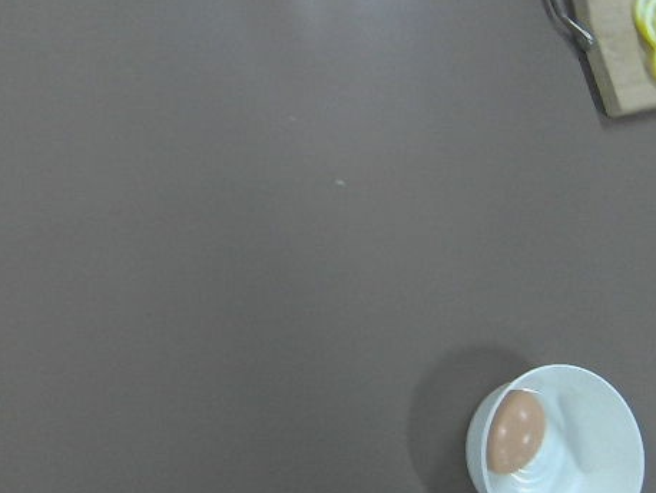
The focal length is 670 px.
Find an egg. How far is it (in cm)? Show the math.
Location: (519, 419)
Opposite edges: (506, 474), (527, 392)
Size in pixels = sqrt((527 - 506)^2 + (474 - 392)^2) = 85 px
Physical size: about 5.5 cm
Distance from the camera = focal length * physical size / size in pixels = 670 * 5.5 / 85 = 43.4 cm
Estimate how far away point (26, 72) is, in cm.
43.6
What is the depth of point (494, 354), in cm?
48.0
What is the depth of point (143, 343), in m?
0.423
